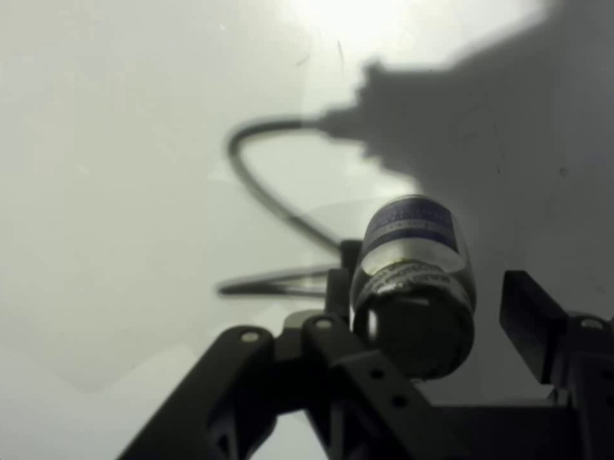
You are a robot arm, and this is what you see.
**Question:** Find the depth of the spot at x=45, y=103. [centimeters] No need to be exact. Leave out the unit.
**Answer:** 25

**Question:** How far away from the viewer does the spot at x=172, y=99 sit (centimeters)? No need to be exact. Leave out the unit.
**Answer:** 23

**Question:** Camera-to-spot at x=586, y=361 range (centimeters)? No need to be exact. Leave out the unit.
**Answer:** 10

**Question:** Along the viewing direction, how far away is the purple label near x=412, y=220 (centimeters)? No need to be exact. Leave out the unit.
**Answer:** 18

**Question:** Quick one: how much further out is the spot at x=367, y=117 than the spot at x=263, y=356 (centimeters)? No need to be exact. Leave out the unit.
**Answer:** 10

**Question:** Depth to the spot at x=559, y=114, please. [centimeters] No need to be exact. Leave out the unit.
**Answer:** 19

**Question:** How far off is the spot at x=498, y=19 from whoever took this picture (centimeters)? No need to be exact. Leave out the unit.
**Answer:** 18

